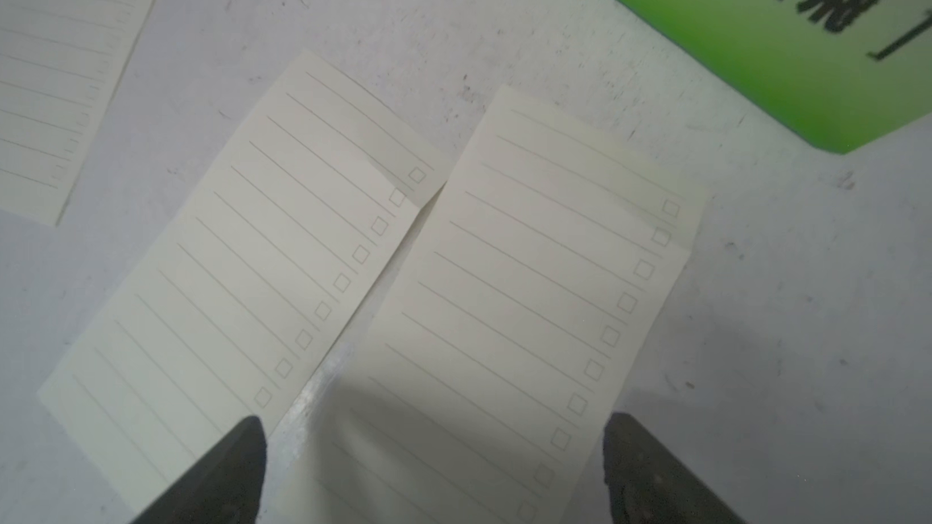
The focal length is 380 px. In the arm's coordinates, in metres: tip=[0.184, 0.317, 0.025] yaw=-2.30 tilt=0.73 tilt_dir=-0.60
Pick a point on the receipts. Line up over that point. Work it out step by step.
Receipts: at (247, 268)
Where the gripper would land: (424, 420)
Offset right in the image ≈ -0.058 m
Offset up in the image ≈ 0.041 m
Image right, in the arm's axes = (cos(yaw), sin(yaw)) = (cos(-2.30), sin(-2.30)) = (-0.666, -0.746)
Image up, in the arm's axes = (-sin(yaw), cos(yaw)) = (0.746, -0.666)
Move = offset right × image right + offset up × image up = -0.058 × (-0.666, -0.746) + 0.041 × (0.746, -0.666) = (0.069, 0.016) m
Goal = tip + move = (0.184, 0.317) + (0.069, 0.016) = (0.253, 0.333) m
Length of the move = √(0.069² + 0.016²) = 0.071 m
Already lined up (within 0.02 m)? 0.071 ≥ 0.02, so no
